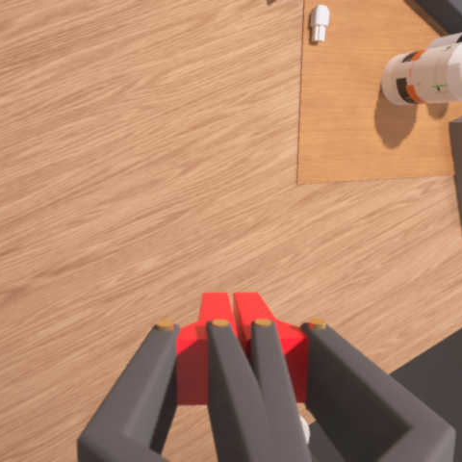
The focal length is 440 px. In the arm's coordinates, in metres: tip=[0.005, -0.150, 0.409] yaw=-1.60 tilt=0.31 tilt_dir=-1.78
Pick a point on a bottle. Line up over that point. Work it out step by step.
Bottle: pixel (450, 73)
Spot straight below the gripper: (110, 191)
Gap right in the image ~ 0.326 m
Gap up in the image ~ 0.120 m
Image right, in the arm's axes = (cos(yaw), sin(yaw)) = (cos(-1.60), sin(-1.60)) = (-0.029, -1.000)
Image up, in the arm's axes = (-sin(yaw), cos(yaw)) = (1.000, -0.029)
Move = gap right * image right + gap up * image up = 0.326 * (-0.029, -1.000) + 0.120 * (1.000, -0.029) = (0.111, -0.329) m
Target = tip + move = (0.005, -0.150) + (0.111, -0.329) = (0.116, -0.479) m
Distance to move = sqrt(0.111**2 + (-0.329)**2) = 0.347 m
Lined up to begin with (within 0.02 m)? 0.347 >= 0.02, so no
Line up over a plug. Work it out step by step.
Plug: pixel (320, 22)
Spot straight below the gripper: (110, 191)
Gap right in the image ~ 0.226 m
Gap up in the image ~ 0.175 m
Image right, in the arm's axes = (cos(yaw), sin(yaw)) = (cos(-1.60), sin(-1.60)) = (-0.029, -1.000)
Image up, in the arm's axes = (-sin(yaw), cos(yaw)) = (1.000, -0.029)
Move = gap right * image right + gap up * image up = 0.226 * (-0.029, -1.000) + 0.175 * (1.000, -0.029) = (0.168, -0.231) m
Target = tip + move = (0.005, -0.150) + (0.168, -0.231) = (0.173, -0.381) m
Distance to move = sqrt(0.168**2 + (-0.231)**2) = 0.286 m
Lined up to begin with (within 0.02 m)? 0.286 >= 0.02, so no
